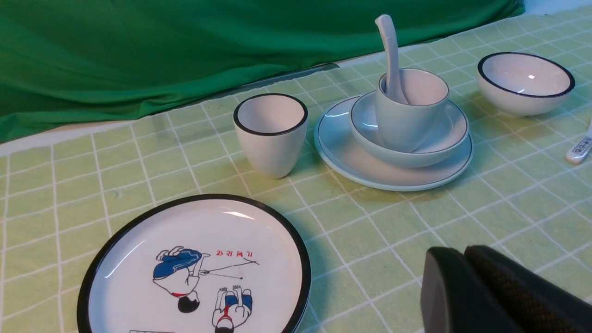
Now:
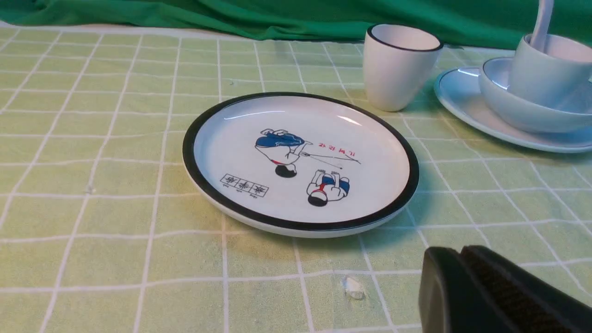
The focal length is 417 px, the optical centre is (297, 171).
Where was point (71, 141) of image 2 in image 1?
out of view
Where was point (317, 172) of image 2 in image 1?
[219, 292]
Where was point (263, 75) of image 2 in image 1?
[148, 170]
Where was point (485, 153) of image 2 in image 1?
[370, 204]
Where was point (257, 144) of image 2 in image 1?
[154, 276]
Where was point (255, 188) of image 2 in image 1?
out of view
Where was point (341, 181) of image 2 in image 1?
[244, 296]
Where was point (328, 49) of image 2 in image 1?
[208, 111]
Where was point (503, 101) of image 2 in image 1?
[374, 151]
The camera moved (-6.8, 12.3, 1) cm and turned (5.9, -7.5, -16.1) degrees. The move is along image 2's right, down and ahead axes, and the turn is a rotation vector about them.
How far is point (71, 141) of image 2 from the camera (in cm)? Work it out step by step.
In image 1: out of view, so can't triangulate
Estimated depth ≈ 34.5 cm
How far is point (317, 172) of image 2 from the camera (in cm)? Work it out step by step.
In image 1: (219, 292)
Lens distortion: small
With the camera's turn undone = (219, 292) rotated by (-5.9, 7.5, 16.1) degrees = (235, 317)
Disparity in y = 317 − 172 = 145 px
Pixels from centre = 317 − 171 = 146 px
Depth = (focal length × move down − pixels from centre × move ahead) / disparity = (417 × 12.3 − 146 × 1) / 145 = (5129.1 − 146) / 145 = 4983.1 / 145 = 34.4 cm
